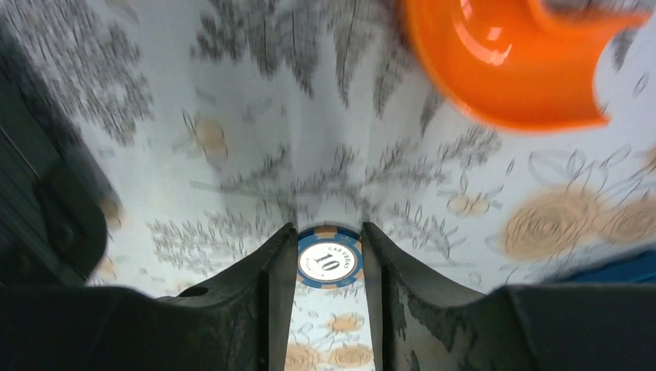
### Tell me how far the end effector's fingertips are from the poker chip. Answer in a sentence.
Measured at the fingertips, my distance to the poker chip is 0.007 m.

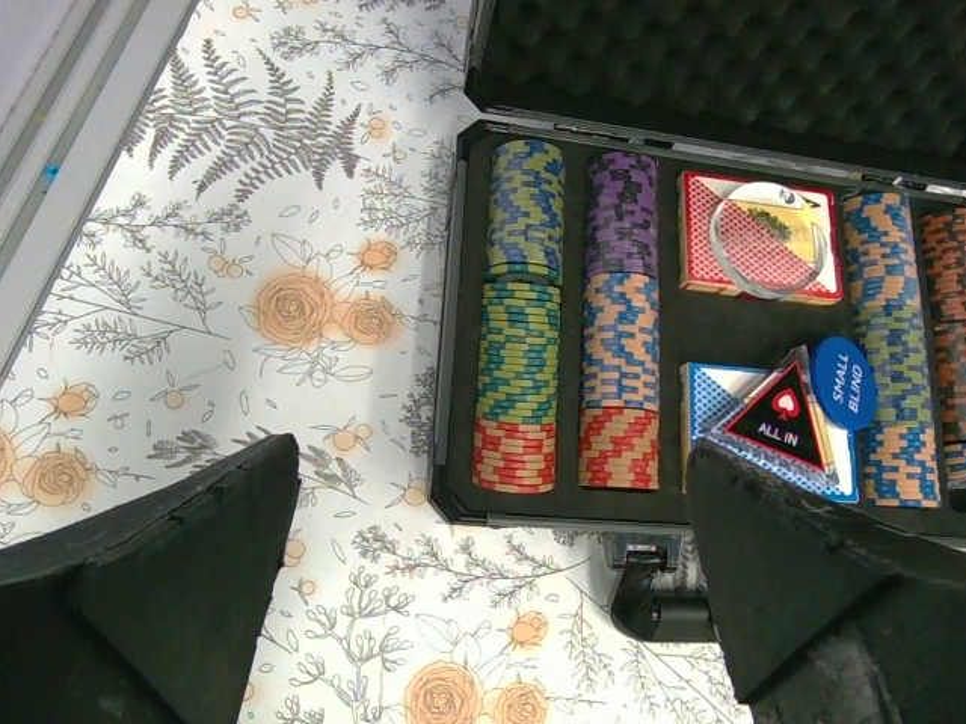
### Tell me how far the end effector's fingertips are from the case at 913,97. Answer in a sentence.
Measured at the fingertips, my distance to the case at 913,97 is 0.348 m.

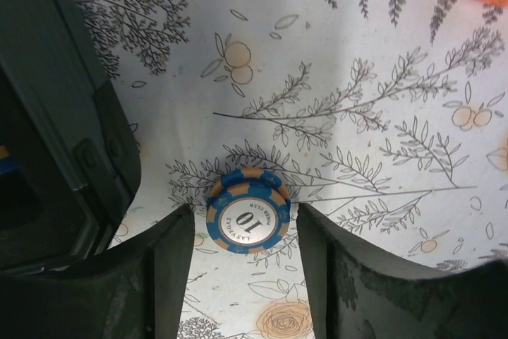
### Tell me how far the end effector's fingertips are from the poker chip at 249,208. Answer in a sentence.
Measured at the fingertips, my distance to the poker chip at 249,208 is 0.011 m.

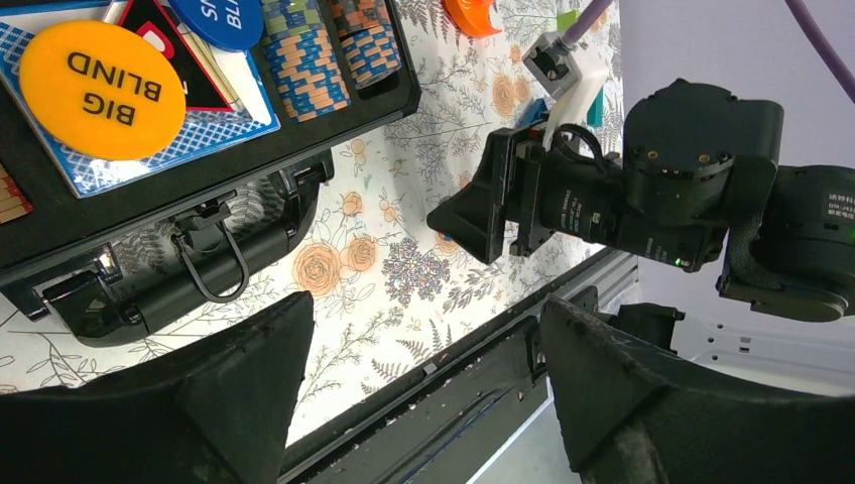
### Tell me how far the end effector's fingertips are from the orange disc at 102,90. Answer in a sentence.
Measured at the fingertips, my distance to the orange disc at 102,90 is 0.137 m.

